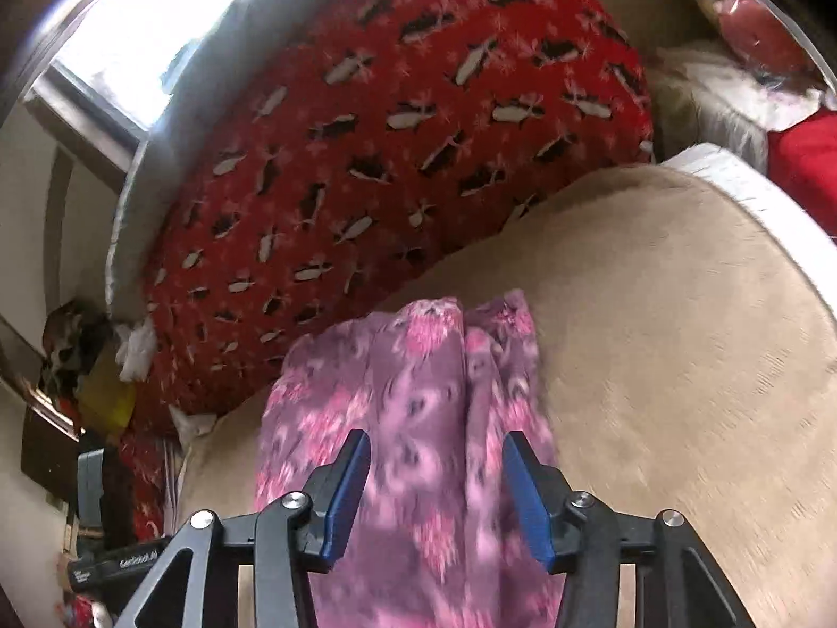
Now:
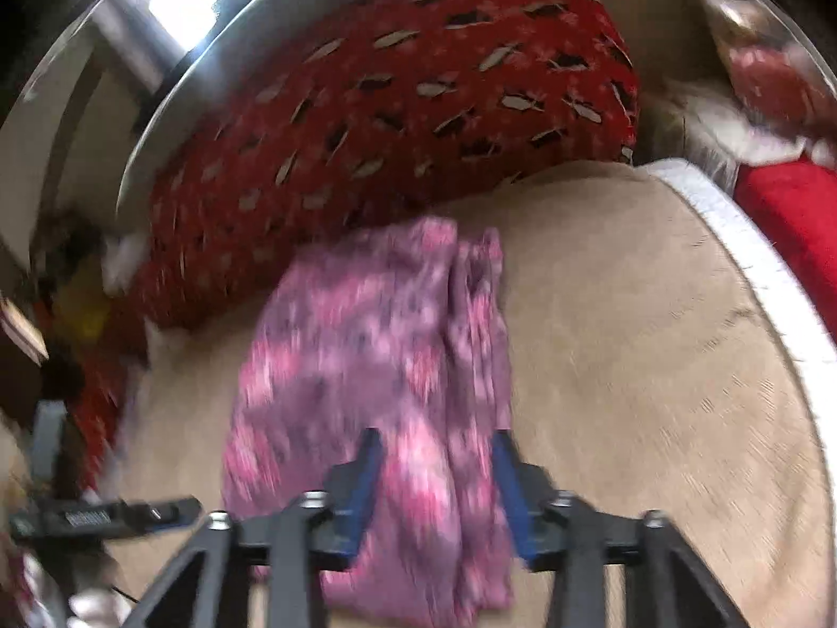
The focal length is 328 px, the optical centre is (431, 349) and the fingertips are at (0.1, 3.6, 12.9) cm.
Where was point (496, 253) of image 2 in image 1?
[526, 324]
